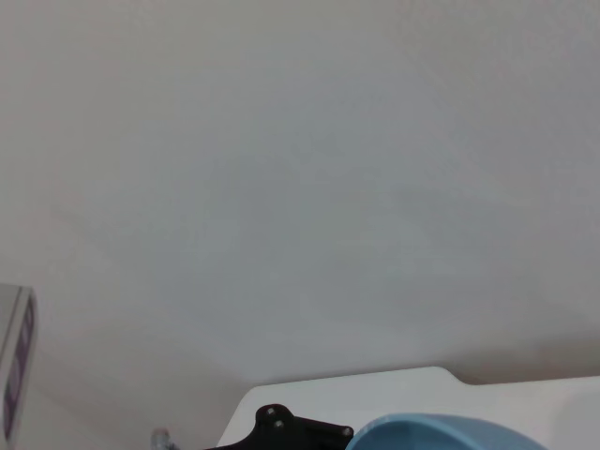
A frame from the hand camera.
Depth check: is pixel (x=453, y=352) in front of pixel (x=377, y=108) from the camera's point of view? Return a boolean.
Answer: False
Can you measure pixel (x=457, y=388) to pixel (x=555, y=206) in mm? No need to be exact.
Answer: ~225 mm
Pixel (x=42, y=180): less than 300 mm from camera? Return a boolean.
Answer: False
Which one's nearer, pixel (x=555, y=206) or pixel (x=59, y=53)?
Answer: Pixel (x=555, y=206)
